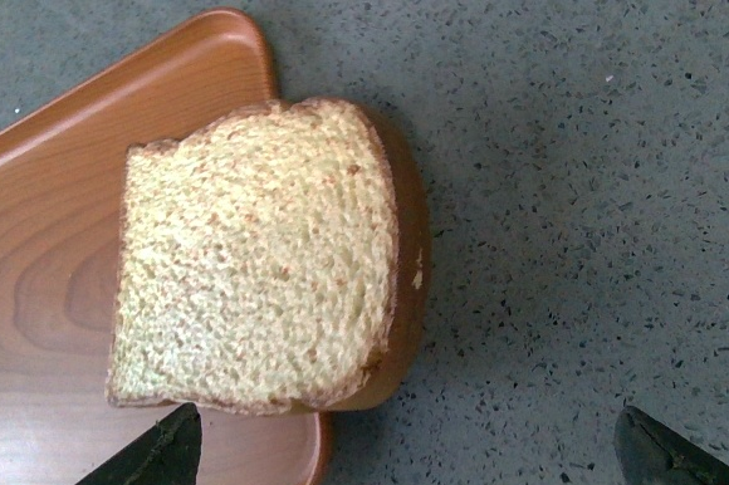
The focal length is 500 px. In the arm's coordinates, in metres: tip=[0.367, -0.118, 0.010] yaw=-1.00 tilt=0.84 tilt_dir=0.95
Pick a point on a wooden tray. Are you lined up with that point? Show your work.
Wooden tray: at (44, 179)
Going straight down, the gripper lands at: (478, 423)
Gap right in the image ≈ -0.230 m
Gap up in the image ≈ 0.130 m
Image right, in the arm's axes = (cos(yaw), sin(yaw)) = (cos(-1.00), sin(-1.00)) = (0.540, -0.841)
Image up, in the arm's axes = (-sin(yaw), cos(yaw)) = (0.841, 0.540)
Move = gap right × image right + gap up × image up = -0.230 × (0.540, -0.841) + 0.130 × (0.841, 0.540) = (-0.015, 0.264) m
Goal = tip + move = (0.367, -0.118) + (-0.015, 0.264) = (0.352, 0.146) m
Length of the move = √((-0.015)² + 0.264²) = 0.264 m
Lined up (within 0.02 m)? 0.264 ≥ 0.02, so no
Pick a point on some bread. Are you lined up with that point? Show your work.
Bread: at (273, 273)
Going straight down, the gripper lands at: (478, 423)
Gap right in the image ≈ -0.059 m
Gap up in the image ≈ 0.049 m
Image right, in the arm's axes = (cos(yaw), sin(yaw)) = (cos(-1.00), sin(-1.00)) = (0.540, -0.841)
Image up, in the arm's axes = (-sin(yaw), cos(yaw)) = (0.841, 0.540)
Move = gap right × image right + gap up × image up = -0.059 × (0.540, -0.841) + 0.049 × (0.841, 0.540) = (0.009, 0.076) m
Goal = tip + move = (0.367, -0.118) + (0.009, 0.076) = (0.376, -0.042) m
Length of the move = √(0.009² + 0.076²) = 0.077 m
Lined up (within 0.02 m)? 0.077 ≥ 0.02, so no
